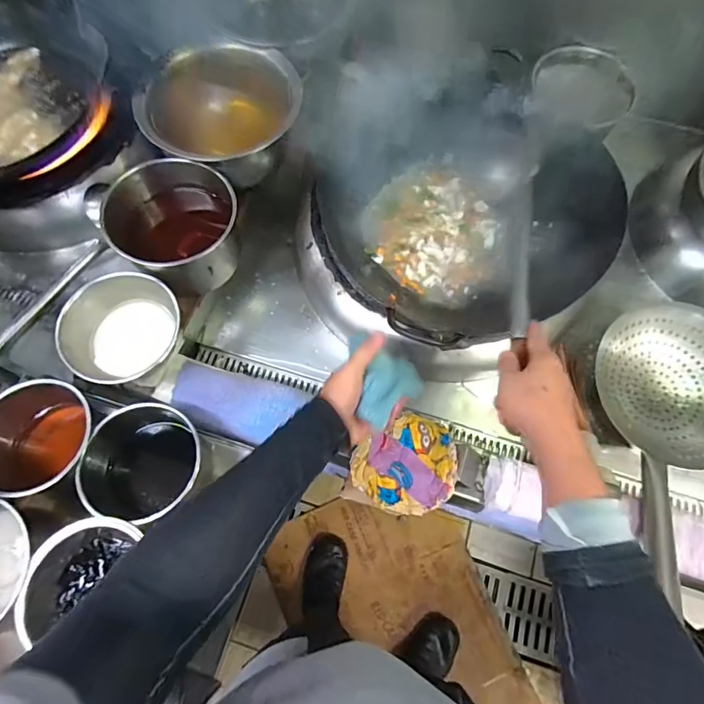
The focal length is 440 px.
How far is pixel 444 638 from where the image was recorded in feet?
3.950

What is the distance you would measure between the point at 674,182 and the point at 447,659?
1255mm

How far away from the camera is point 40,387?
2.135ft

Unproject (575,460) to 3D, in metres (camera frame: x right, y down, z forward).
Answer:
(0.190, 0.092, 0.373)

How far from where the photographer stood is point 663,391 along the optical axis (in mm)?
732

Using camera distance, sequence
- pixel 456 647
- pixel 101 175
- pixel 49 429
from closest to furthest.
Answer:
pixel 49 429
pixel 101 175
pixel 456 647

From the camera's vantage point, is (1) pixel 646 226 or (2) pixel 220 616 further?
(1) pixel 646 226

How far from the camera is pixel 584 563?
0.325m

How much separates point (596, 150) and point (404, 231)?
0.305 metres

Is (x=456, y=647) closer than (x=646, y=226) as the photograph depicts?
No

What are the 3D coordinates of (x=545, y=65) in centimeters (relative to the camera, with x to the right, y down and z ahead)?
(36.3, -53.9, 82.4)

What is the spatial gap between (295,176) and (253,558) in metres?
0.688

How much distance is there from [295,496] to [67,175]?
780mm

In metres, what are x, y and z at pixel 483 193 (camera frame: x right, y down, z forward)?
(0.224, -0.271, 0.747)

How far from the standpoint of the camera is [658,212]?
0.847 m

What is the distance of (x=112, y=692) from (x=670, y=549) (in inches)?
23.37

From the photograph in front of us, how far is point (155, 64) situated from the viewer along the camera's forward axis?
0.734m

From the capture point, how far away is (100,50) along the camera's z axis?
33.37 inches

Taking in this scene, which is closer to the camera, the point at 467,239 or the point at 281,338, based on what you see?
the point at 467,239

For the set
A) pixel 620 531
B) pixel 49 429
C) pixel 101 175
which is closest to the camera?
pixel 620 531

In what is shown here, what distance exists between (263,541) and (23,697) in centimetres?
20.1

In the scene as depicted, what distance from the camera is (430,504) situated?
23.96 inches

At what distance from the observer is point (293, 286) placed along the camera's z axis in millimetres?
812
